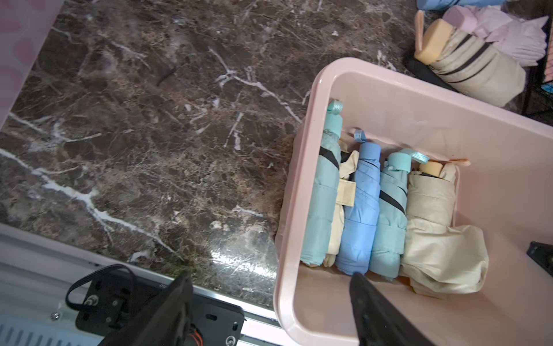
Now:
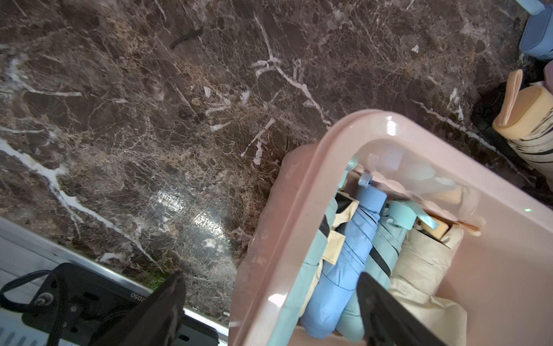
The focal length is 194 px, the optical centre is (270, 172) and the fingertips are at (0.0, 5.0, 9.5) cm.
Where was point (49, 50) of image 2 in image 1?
[77, 111]
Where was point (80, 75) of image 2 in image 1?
[99, 121]
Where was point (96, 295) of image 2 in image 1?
[131, 290]
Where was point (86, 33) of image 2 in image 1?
[100, 93]
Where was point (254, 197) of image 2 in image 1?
[243, 177]
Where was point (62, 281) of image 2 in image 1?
[103, 283]
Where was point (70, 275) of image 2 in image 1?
[109, 278]
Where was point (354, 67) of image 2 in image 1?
[292, 59]
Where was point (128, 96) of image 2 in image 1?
[133, 126]
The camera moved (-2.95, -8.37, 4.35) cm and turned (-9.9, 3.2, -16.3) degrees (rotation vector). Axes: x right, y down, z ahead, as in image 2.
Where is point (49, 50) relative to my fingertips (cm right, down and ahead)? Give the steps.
In image 1: (77, 111)
Lens distortion: small
Without the rotation = (77, 111) rotated by (9.9, -3.2, 16.3) degrees = (67, 2)
Shift in y = 2 - 50 = -48 px
Pixels from centre = 2 - 172 = -170 px
Depth = (focal length * move down - pixels from centre * move ahead) / shift = (194 * (-8.37) - (-170) * 4.35) / (-48) = (-1623.78 - (-739.5)) / (-48) = -884.28 / (-48) = 18.4 cm
Right of the camera ≈ -21.1 cm
Down from the camera ≈ -10.9 cm
From the fingertips = (right, down, depth) - fingertips = (-21.1, -10.9, 18.4) - (0.0, 5.0, 9.5) = (-21.1, -15.9, 8.9) cm
Between the fingers? no
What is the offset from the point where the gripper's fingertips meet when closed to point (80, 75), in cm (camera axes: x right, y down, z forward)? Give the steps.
In image 1: (99, 121)
Lens distortion: small
Without the rotation = (99, 121) rotated by (9.9, -3.2, 16.3) degrees = (92, 23)
Shift in y = 23 - 75 = -52 px
Pixels from centre = 23 - 172 = -149 px
Depth = (focal length * move down - pixels from centre * move ahead) / shift = (194 * (-8.37) - (-149) * 4.35) / (-52) = (-1623.78 - (-648.15)) / (-52) = -975.63 / (-52) = 18.8 cm
Right of the camera ≈ -18.4 cm
Down from the camera ≈ -8.9 cm
From the fingertips = (right, down, depth) - fingertips = (-18.4, -8.9, 18.8) - (0.0, 5.0, 9.5) = (-18.4, -13.9, 9.3) cm
Between the fingers? no
